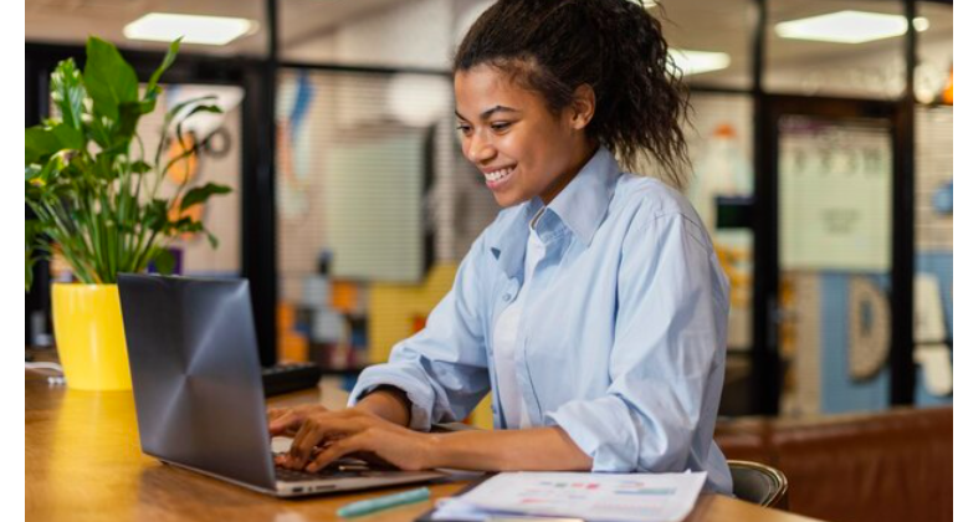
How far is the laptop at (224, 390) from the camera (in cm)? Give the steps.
Opposite edges: (120, 276), (443, 476)
True span ≈ 41.9 cm
Apparent span = √((443 - 120)² + (476 - 276)²) = 380 px
Focal length ≈ 1270 px
Depth = focal length × true span / apparent span = 1270 × 41.9 / 380 = 140.0 cm
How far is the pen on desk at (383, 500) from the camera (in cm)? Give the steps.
Opposite edges: (336, 514), (430, 492)
True span ≈ 9.8 cm
Apparent span = √((430 - 336)² + (514 - 492)²) = 97 px
Depth = focal length × true span / apparent span = 1270 × 9.8 / 97 = 128.3 cm
